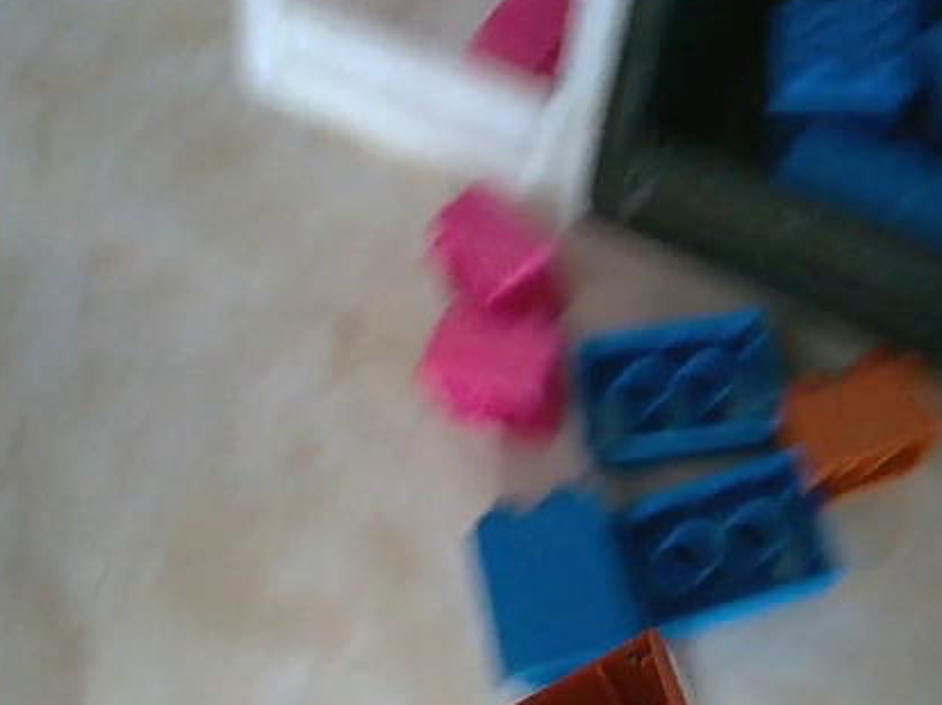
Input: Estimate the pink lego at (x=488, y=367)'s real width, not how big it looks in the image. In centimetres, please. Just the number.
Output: 3.7
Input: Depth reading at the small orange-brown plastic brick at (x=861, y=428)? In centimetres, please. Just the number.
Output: 20.3
